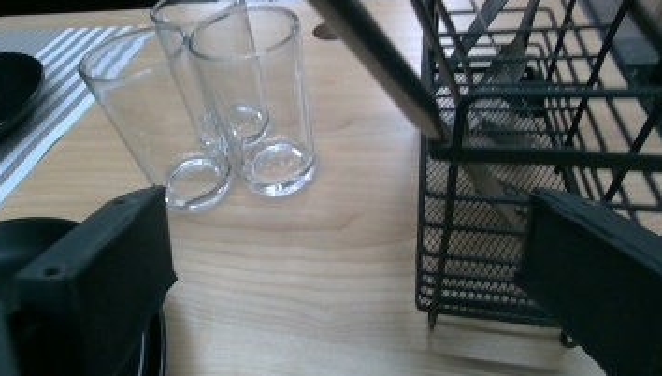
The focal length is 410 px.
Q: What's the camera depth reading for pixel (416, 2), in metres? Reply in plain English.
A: It's 0.137 m away.
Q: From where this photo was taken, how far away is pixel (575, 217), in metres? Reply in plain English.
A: Depth: 0.078 m.
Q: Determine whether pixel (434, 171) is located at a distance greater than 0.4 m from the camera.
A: No
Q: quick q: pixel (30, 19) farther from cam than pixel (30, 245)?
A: Yes
